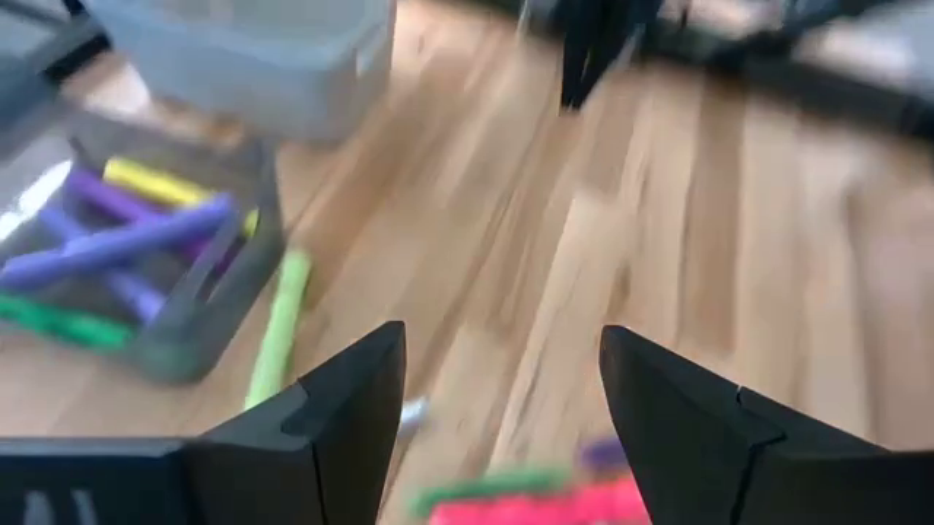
If the light purple marker near [127, 285] were pushed directly away from the glossy pink plastic marker near [607, 502], would it move to the left or right in the image? Answer: left
Which side of the image centre has room free of the light purple marker near [127, 285], left or right? Answer: right
If a detector's box for the green marker near [79, 328] landed squarely on the glossy pink plastic marker near [607, 502], is the box displaced to the right or left of where it belongs? Answer: right
From the camera's view, which way should the gripper move to reach the green marker near [79, 328]: right or left? Answer: left
